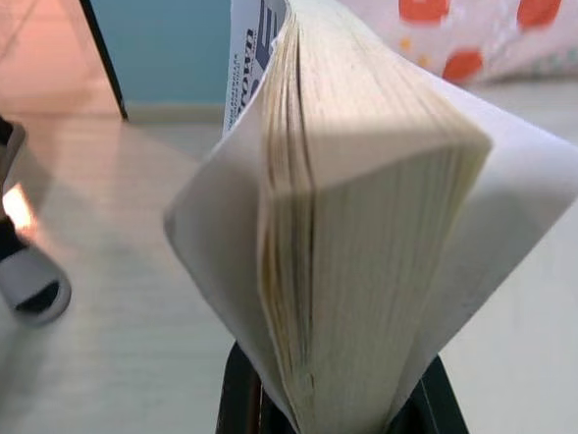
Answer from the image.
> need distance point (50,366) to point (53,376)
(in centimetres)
~2.1 cm
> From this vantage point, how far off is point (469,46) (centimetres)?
~53.9 cm
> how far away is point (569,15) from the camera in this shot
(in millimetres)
~535 mm
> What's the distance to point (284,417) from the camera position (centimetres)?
~6.6 cm
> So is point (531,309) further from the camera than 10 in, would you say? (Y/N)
Y
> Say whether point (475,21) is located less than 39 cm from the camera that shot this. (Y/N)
N
